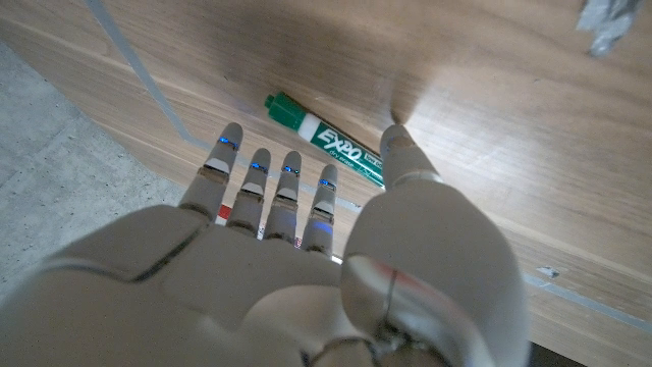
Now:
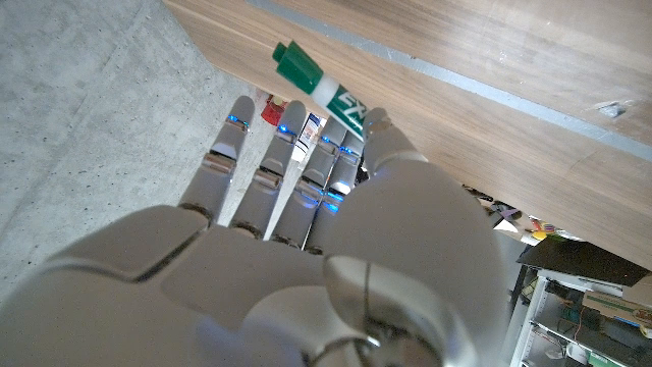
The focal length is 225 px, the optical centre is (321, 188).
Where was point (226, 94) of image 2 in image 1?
[170, 195]
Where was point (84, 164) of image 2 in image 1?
out of view
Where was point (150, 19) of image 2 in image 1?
[74, 139]
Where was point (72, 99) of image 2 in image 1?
out of view
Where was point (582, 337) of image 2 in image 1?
out of view
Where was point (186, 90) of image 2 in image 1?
[116, 200]
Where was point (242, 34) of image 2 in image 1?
[183, 158]
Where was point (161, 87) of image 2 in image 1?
[79, 203]
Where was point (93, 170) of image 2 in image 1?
out of view
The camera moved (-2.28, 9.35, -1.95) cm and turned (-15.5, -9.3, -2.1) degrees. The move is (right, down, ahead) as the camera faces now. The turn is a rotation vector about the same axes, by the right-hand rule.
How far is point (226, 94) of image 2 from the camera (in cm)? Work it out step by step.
In image 1: (170, 195)
Lens distortion: small, but non-square pixels can throw off triangulation
Depth by eye ≈ 68.7 cm
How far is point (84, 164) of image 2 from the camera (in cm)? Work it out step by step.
In image 1: out of view, so can't triangulate
Depth by eye ≈ 41.2 cm
